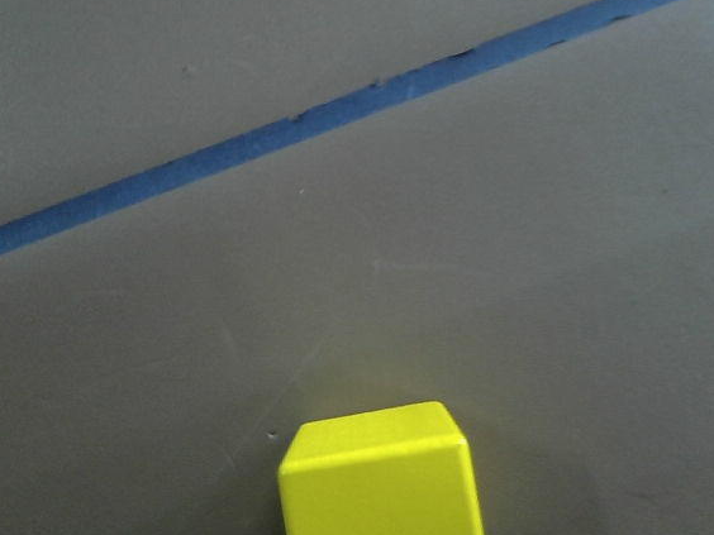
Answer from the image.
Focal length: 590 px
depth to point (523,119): 202 millimeters
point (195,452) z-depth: 198 millimeters
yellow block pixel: (380,493)
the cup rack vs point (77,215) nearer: not found
